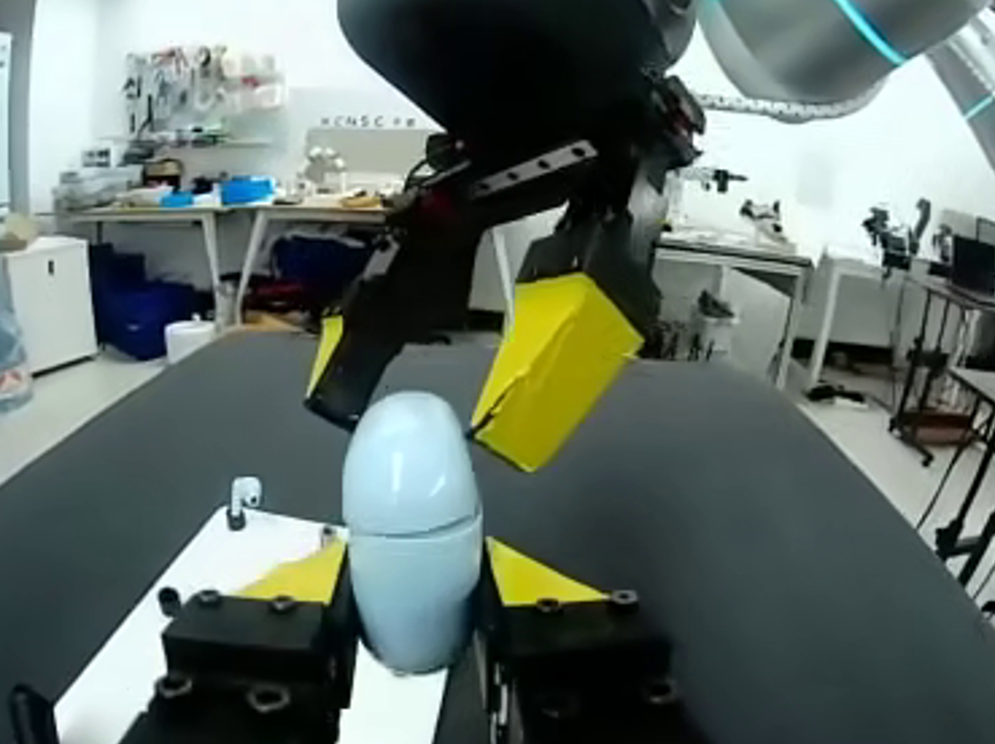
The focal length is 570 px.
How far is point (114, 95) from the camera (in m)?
3.17
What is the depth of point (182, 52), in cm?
301.2
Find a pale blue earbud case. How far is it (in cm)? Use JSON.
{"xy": [413, 510], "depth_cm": 8.4}
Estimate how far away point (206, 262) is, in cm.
306.7
